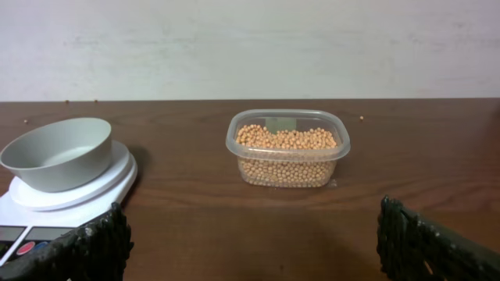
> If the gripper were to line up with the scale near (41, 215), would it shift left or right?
left
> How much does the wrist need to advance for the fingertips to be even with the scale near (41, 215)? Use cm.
15.8
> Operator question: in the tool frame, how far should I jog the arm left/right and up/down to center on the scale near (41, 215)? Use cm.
left by 24.4 / down by 13.3
